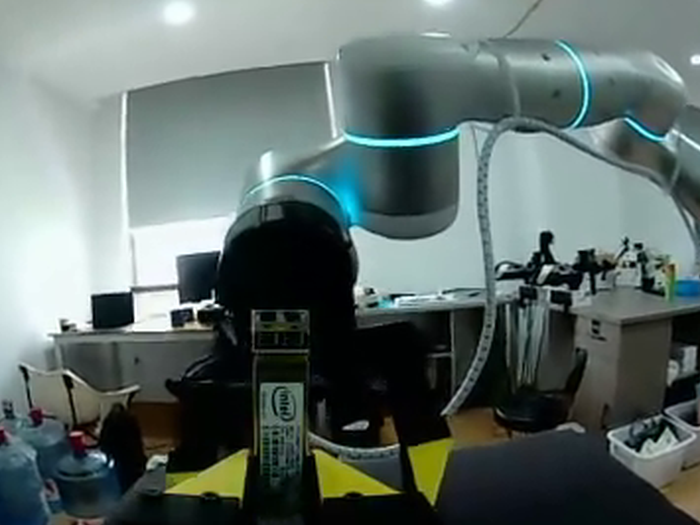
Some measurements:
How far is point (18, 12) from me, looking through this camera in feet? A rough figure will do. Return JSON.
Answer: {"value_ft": 5}
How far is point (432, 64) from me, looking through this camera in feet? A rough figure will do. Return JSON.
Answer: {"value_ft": 1}
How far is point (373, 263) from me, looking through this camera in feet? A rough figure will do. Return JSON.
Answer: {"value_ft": 9}
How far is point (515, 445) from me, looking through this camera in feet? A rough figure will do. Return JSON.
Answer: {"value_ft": 2}
